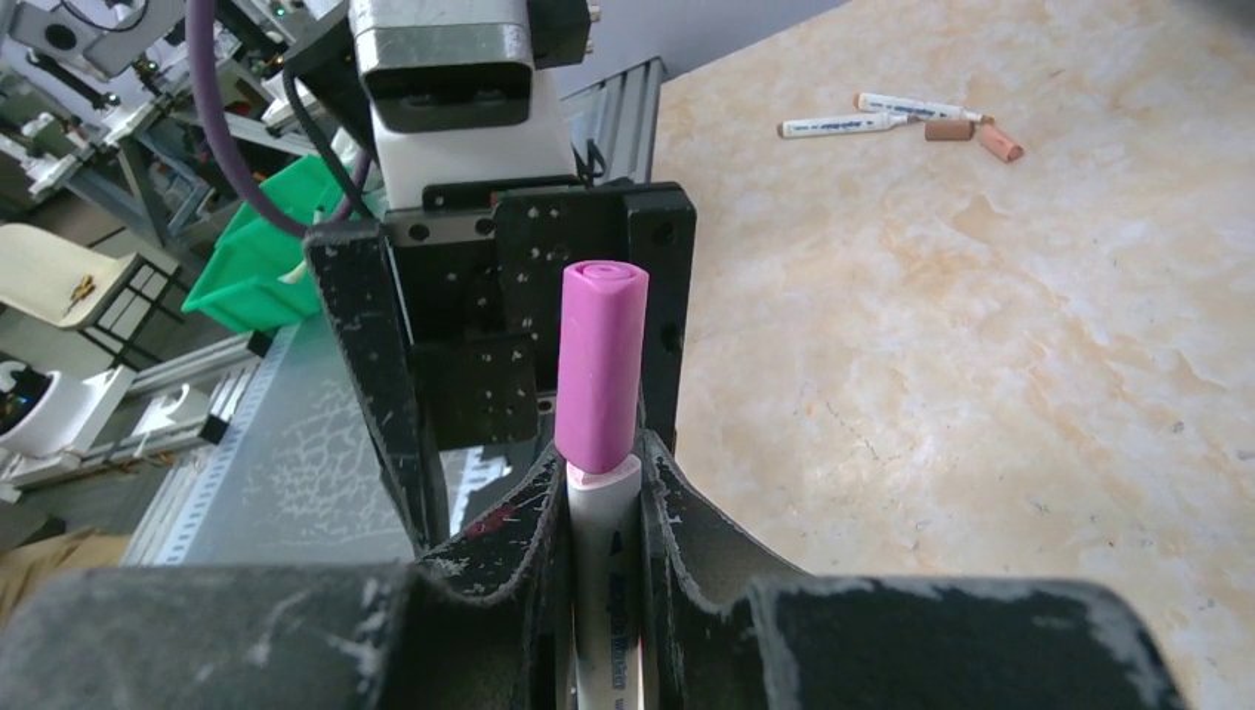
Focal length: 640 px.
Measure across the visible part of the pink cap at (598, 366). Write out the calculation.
Physical size ≈ 1.3 cm
Endpoints: (558, 363), (640, 370)
Size in the image = √((640 - 558)² + (370 - 363)²) = 82 px
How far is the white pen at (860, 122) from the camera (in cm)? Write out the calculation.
Physical size ≈ 10.9 cm
Endpoints: (777, 130), (917, 118)
Size in the image = √((917 - 777)² + (130 - 118)²) = 141 px
Distance = focal length × physical size / size in the image = 640 × 10.9 / 141 = 49.5 cm
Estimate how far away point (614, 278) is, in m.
0.094
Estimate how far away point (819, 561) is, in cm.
32.9
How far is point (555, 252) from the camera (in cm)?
19.6
